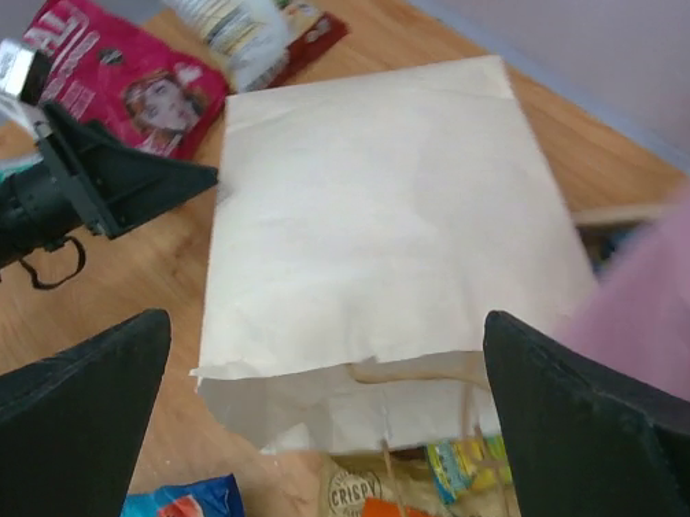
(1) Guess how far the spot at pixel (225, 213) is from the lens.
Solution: I'd estimate 0.395 m.
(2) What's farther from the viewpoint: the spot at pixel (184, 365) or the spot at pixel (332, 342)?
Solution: The spot at pixel (184, 365), it's more distant.
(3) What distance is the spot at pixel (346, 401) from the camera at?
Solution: The depth is 0.366 m.
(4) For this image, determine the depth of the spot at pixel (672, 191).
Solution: That's 0.541 m.
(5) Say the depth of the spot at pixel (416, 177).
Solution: Its depth is about 0.383 m.
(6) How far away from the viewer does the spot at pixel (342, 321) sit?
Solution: 0.320 m from the camera.
